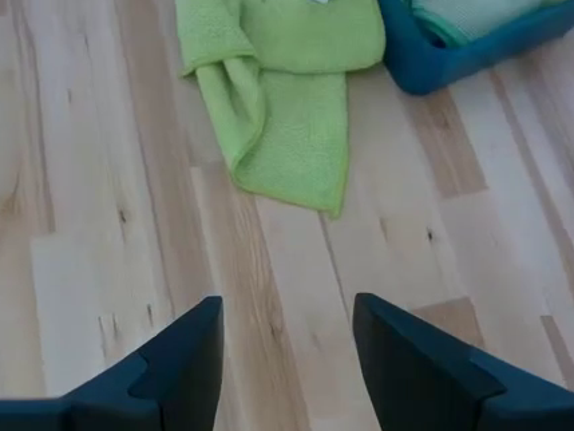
would 30 inches of forward travel leave the gripper short of the bright yellow towel at column 273, row 46
Answer yes or no.

No

fingers to the sage green towel at column 460, row 15 how far
In inches, please.

12 inches in a straight line.

